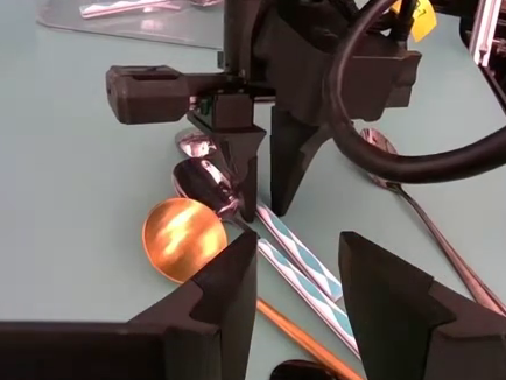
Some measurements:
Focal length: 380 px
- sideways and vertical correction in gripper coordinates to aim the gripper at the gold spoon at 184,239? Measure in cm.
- left: 5.4 centimetres / down: 4.7 centimetres
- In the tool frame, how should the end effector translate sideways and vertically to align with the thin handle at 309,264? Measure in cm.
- right: 1.9 centimetres / down: 7.4 centimetres
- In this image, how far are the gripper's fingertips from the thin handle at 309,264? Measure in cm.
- 13.3 centimetres
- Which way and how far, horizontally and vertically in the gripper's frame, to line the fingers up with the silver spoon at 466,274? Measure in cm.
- right: 12.5 centimetres / down: 8.8 centimetres
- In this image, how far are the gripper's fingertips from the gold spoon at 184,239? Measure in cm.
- 11.5 centimetres
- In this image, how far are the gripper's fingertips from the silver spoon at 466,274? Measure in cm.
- 19.3 centimetres
